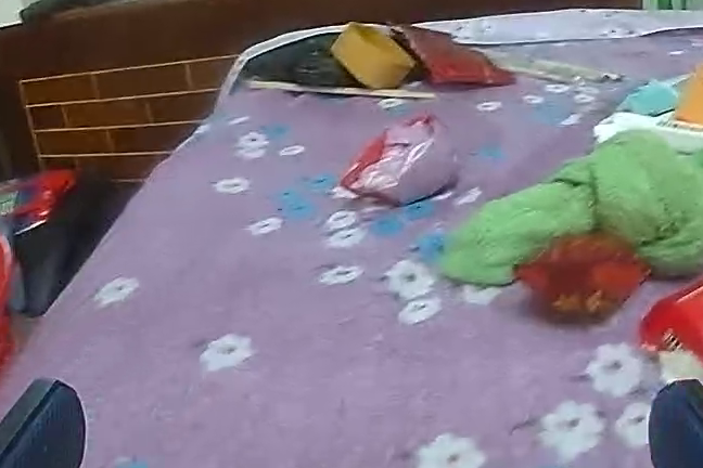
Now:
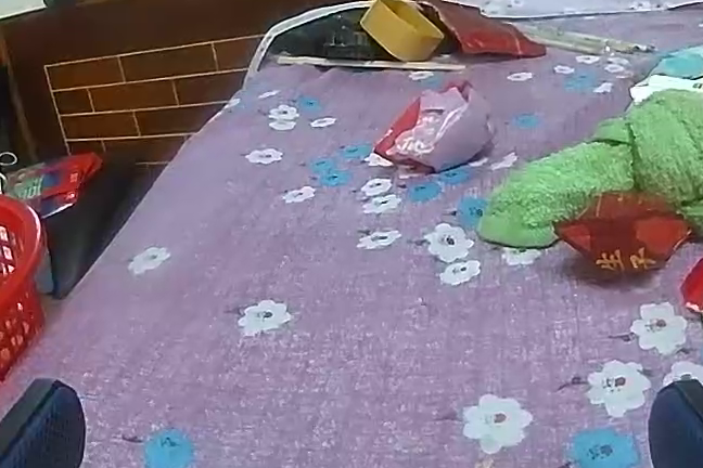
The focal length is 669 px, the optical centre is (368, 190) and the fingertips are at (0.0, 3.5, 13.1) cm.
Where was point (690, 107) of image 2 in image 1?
[651, 149]
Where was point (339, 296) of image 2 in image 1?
[300, 331]
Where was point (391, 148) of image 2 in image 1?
[356, 182]
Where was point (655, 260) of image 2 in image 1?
[612, 302]
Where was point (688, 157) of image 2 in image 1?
[647, 199]
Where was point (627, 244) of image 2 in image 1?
[584, 287]
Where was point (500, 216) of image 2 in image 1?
[461, 254]
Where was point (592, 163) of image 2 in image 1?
[553, 203]
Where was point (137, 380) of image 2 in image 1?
[103, 412]
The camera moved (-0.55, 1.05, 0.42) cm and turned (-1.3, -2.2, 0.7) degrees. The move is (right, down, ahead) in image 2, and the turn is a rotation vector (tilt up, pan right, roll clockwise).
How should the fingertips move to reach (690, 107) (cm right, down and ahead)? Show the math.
Match in image 1: (651, 149)
Lens distortion: too large to triangulate
Estimated depth ~ 26.6 cm
Right of the camera ~ 14.1 cm
Down from the camera ~ -3.6 cm
Offset = (right, down, depth) - fingertips = (14.1, -3.6, 26.6) - (0.0, 3.5, 13.1) = (14.1, -7.1, 13.5) cm
Between the fingers? no
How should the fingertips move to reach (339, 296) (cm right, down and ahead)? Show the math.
Match in image 1: (300, 331)
Lens distortion: too large to triangulate
Estimated depth ~ 28.5 cm
Right of the camera = (x - centre x) * depth / focal length = (339 - 368) * 28.5 / 669 = -1.2 cm
Down from the camera = (y - centre y) * depth / focal length = (296 - 190) * 28.5 / 669 = 4.5 cm
Offset = (right, down, depth) - fingertips = (-1.2, 4.5, 28.5) - (0.0, 3.5, 13.1) = (-1.2, 1.0, 15.4) cm
Between the fingers? no
